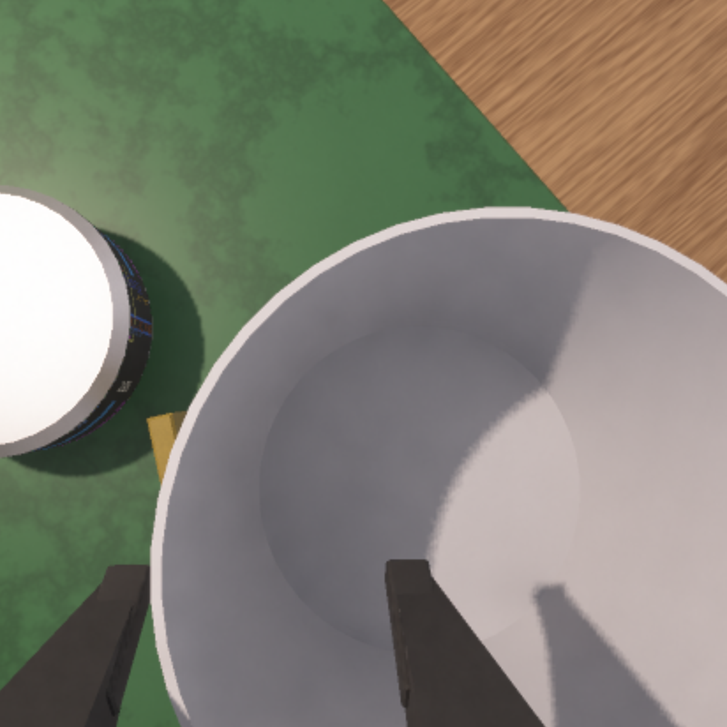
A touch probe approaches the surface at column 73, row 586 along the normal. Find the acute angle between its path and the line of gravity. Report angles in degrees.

around 0°

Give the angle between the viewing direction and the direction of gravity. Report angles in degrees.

around 6°

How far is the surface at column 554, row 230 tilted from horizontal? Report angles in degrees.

around 89°

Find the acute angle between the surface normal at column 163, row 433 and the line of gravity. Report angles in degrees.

around 1°

